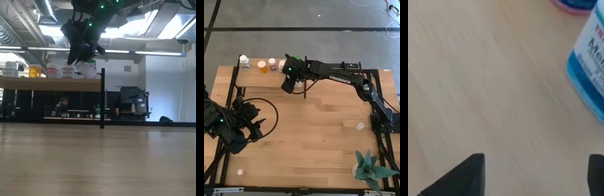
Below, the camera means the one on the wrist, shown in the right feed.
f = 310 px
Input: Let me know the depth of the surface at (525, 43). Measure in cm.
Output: 18 centimetres
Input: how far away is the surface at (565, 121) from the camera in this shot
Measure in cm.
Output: 16 centimetres
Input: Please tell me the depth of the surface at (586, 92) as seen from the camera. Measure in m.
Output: 0.16 metres
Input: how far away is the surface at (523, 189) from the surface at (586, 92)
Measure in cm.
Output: 6 centimetres
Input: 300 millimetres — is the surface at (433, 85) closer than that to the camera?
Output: Yes
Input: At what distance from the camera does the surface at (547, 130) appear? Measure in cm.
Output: 16 centimetres
